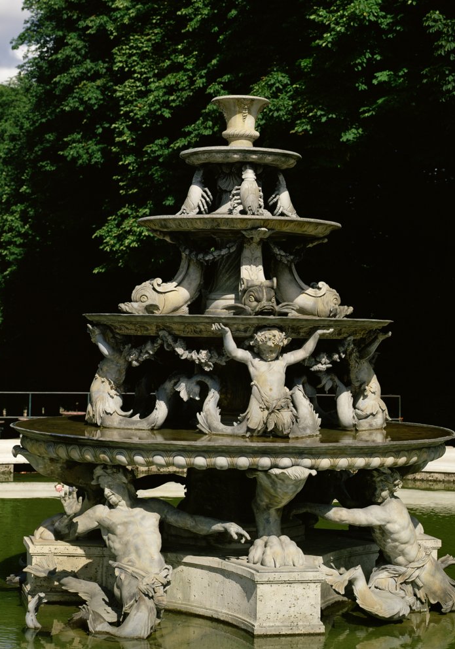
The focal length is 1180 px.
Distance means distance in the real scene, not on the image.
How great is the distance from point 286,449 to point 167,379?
2.17 metres

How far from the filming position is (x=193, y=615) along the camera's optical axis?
35.9 feet

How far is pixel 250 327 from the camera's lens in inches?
449

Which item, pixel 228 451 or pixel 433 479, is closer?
pixel 228 451

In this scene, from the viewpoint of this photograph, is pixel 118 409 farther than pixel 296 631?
Yes

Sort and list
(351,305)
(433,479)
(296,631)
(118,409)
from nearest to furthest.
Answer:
(296,631) < (118,409) < (433,479) < (351,305)

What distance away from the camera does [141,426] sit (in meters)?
12.0

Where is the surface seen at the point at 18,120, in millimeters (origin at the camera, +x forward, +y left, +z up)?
(38367, 6789, 6628)

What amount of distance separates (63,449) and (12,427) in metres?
1.98

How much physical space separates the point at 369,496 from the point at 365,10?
1529 centimetres

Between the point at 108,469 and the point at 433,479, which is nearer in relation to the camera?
the point at 108,469

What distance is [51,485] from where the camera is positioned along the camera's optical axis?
19.8 metres

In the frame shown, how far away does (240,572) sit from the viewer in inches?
412

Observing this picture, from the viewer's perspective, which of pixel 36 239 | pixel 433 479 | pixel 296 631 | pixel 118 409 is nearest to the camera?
pixel 296 631

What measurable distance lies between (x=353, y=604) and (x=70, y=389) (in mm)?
27111

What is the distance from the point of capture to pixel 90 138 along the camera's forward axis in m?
31.6

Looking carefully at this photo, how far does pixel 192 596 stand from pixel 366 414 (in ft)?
9.44

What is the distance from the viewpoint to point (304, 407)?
38.0 feet

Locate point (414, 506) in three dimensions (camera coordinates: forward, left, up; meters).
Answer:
(17.97, -2.85, -2.76)

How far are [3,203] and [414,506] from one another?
2610cm

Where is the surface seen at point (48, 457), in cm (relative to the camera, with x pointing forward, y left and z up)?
(1144, 174, -129)

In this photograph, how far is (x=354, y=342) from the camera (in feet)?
41.2

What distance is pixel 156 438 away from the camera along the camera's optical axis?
1102 centimetres
